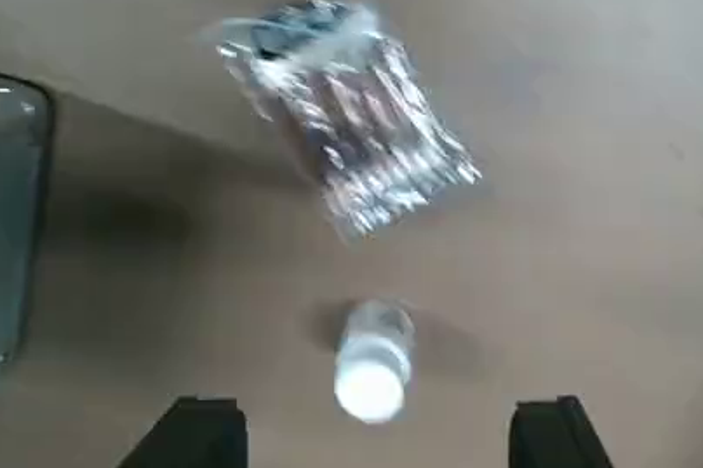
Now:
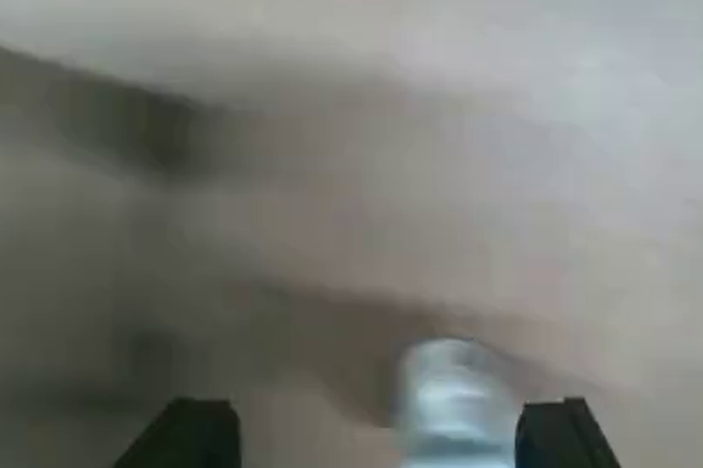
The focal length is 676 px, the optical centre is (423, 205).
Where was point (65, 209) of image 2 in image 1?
[131, 206]
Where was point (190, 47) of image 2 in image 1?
[208, 108]
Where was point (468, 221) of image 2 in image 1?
[390, 224]
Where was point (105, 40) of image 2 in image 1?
[153, 101]
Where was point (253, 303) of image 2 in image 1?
[252, 269]
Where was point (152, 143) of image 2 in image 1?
[185, 167]
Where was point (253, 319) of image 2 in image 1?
[252, 278]
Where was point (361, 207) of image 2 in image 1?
[320, 213]
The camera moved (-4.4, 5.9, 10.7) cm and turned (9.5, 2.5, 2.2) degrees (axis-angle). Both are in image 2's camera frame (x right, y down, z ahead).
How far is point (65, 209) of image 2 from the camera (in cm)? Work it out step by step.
Match in image 1: (131, 206)
Lens distortion: small
Without the rotation = (131, 206) rotated by (-9.5, -2.5, -2.2) degrees = (93, 333)
Disparity in y = 333 − 209 = 124 px
Pixels from centre = 333 − 205 = 128 px
Depth = (focal length × move down − pixels from centre × move ahead) / disparity = (676 × 5.9 − 128 × 10.7) / 124 = (3988.4 − 1369.6) / 124 = 2618.8 / 124 = 21.1 cm
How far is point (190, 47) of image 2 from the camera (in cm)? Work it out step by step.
Match in image 1: (208, 108)
Lens distortion: small
Without the rotation = (208, 108) rotated by (-9.5, -2.5, -2.2) degrees = (176, 229)
Disparity in y = 229 − 47 = 182 px
Pixels from centre = 229 − 205 = 24 px
Depth = (focal length × move down − pixels from centre × move ahead) / disparity = (676 × 5.9 − 24 × 10.7) / 182 = (3988.4 − 256.8) / 182 = 3731.6 / 182 = 20.5 cm
